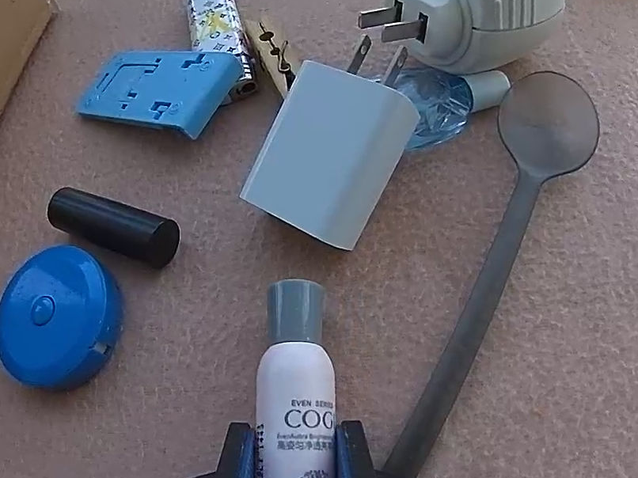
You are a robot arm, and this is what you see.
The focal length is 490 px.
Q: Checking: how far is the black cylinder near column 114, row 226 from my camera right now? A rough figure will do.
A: The depth is 15 centimeters.
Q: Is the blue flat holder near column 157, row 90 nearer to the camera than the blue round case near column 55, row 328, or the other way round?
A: The blue round case is closer to the camera.
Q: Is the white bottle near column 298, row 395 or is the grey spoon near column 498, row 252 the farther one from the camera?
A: The grey spoon is deeper.
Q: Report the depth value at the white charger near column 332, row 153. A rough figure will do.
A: About 13 centimeters.
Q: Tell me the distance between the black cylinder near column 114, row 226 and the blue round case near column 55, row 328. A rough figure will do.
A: 4 centimeters
